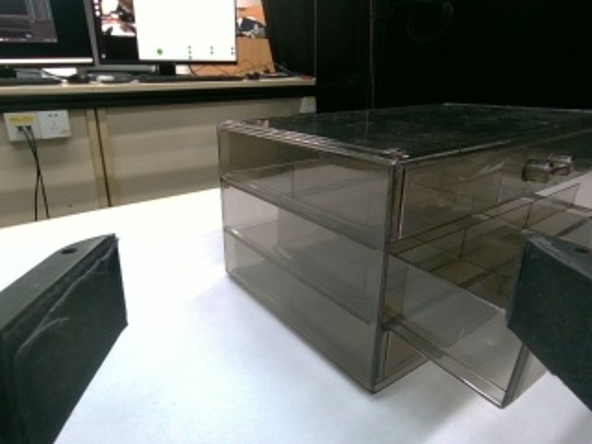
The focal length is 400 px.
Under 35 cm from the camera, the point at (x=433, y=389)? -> Yes
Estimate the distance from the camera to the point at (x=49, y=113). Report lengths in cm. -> ~86.8 cm
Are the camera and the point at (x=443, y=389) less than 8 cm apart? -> No
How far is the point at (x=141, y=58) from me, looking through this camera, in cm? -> ~110.2 cm
